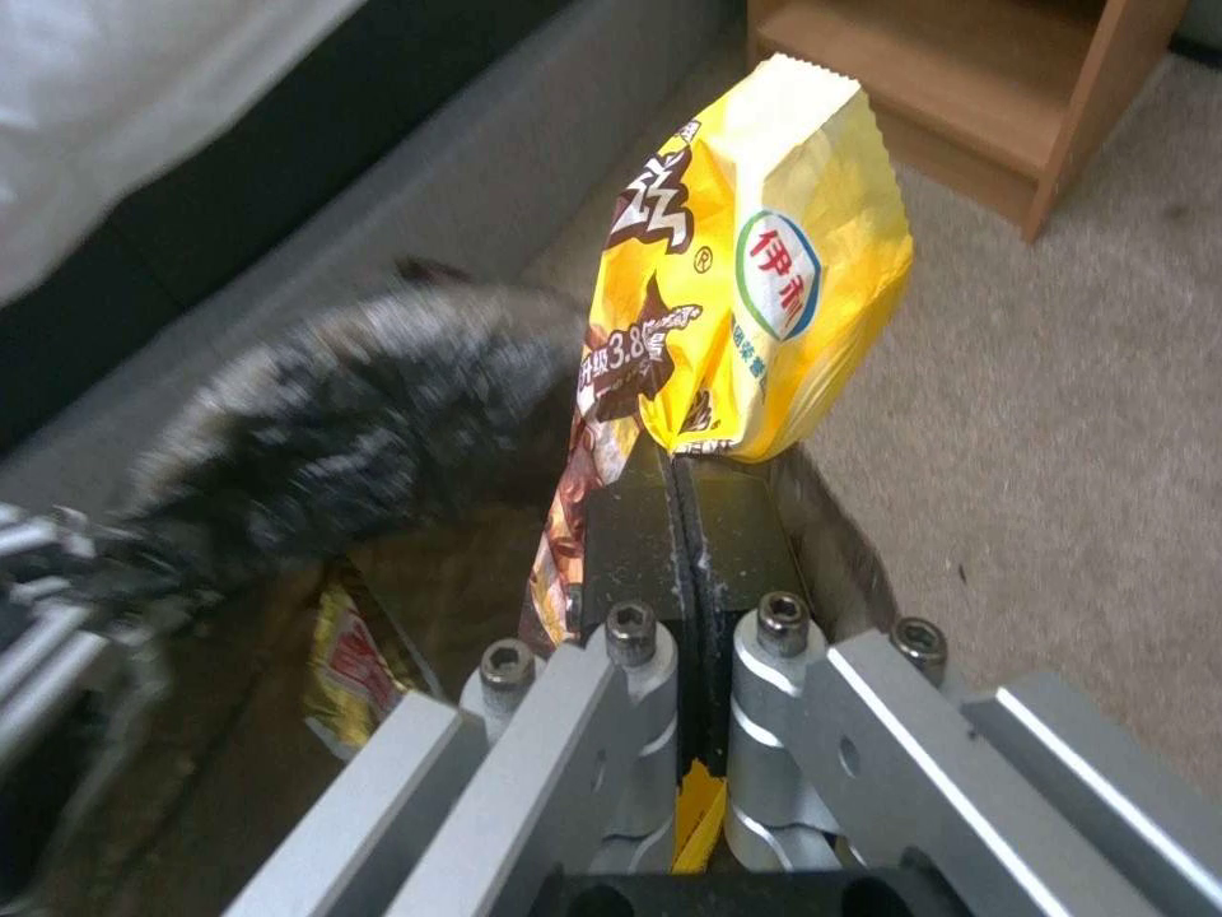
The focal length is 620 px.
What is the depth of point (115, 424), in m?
0.569
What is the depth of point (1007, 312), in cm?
55.5
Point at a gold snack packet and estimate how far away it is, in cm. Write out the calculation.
Pixel: (710, 320)
Endpoints: (596, 289), (808, 432)
Apparent size = sqrt((808 - 596)**2 + (432 - 289)**2) = 256 px
True size ~ 5.5 cm
Distance = focal length * true size / apparent size = 620 * 5.5 / 256 = 13.3 cm
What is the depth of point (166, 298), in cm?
56.9
